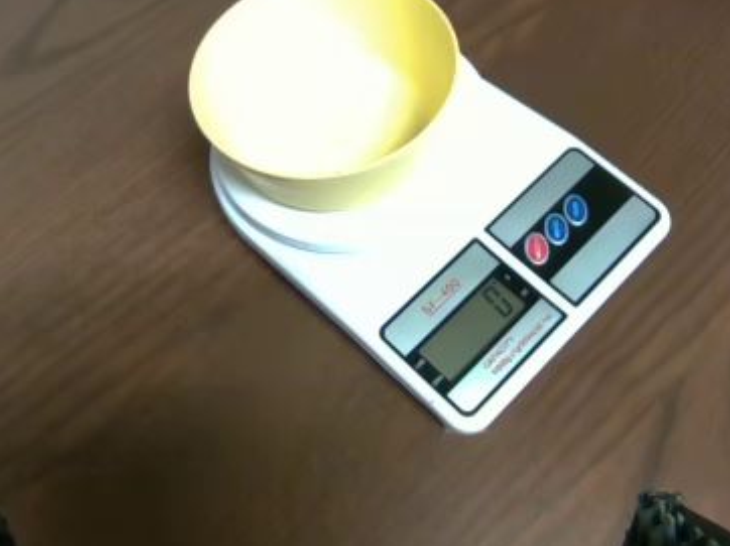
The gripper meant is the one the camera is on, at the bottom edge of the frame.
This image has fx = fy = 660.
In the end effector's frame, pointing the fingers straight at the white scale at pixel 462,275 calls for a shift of 2.6 inches to the right and 1.8 inches down.
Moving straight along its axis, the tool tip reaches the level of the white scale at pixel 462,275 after 8.2 inches.
